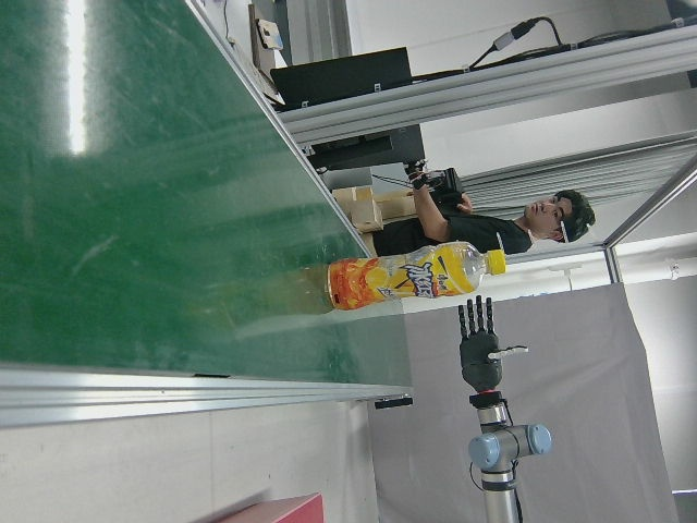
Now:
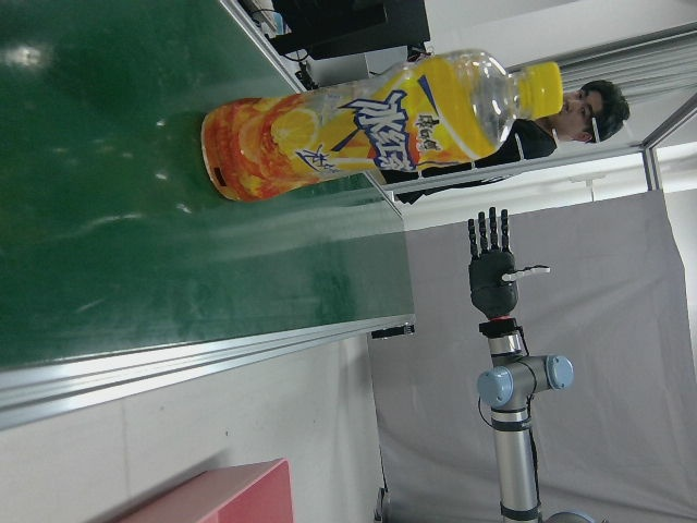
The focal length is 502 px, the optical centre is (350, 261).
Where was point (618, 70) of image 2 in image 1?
[582, 177]
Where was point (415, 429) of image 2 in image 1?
[412, 499]
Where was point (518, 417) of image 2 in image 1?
[505, 478]
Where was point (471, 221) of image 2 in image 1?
[460, 307]
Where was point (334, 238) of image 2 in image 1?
[361, 320]
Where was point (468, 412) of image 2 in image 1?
[461, 482]
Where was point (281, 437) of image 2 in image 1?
[304, 488]
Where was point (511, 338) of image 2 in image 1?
[497, 409]
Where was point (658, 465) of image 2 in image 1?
out of view
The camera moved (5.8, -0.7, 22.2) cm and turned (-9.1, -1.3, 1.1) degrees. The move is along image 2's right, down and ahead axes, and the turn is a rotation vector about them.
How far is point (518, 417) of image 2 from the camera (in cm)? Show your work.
In image 1: (505, 478)
Lens distortion: small
With the camera's turn undone = (505, 478) rotated by (9.1, 1.3, -1.1) degrees = (512, 387)
Parallax in y = 387 − 417 = -30 px
Pixels from centre = 387 − 261 = 126 px
Depth = (focal length × move down − pixels from centre × move ahead) ÷ parallax = (502 × (-0.7) − 126 × 22.2) ÷ (-30) = (-351.4 − 2797.2) ÷ (-30) = -3148.6 ÷ (-30) = 105.0 cm
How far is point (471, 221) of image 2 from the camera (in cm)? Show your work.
In image 1: (460, 307)
Lens distortion: small
With the camera's turn undone = (460, 307) rotated by (9.1, 1.3, -1.1) degrees = (472, 225)
Parallax in y = 225 − 221 = 4 px, too small to triangulate
Depth by eye ≈ 129.1 cm
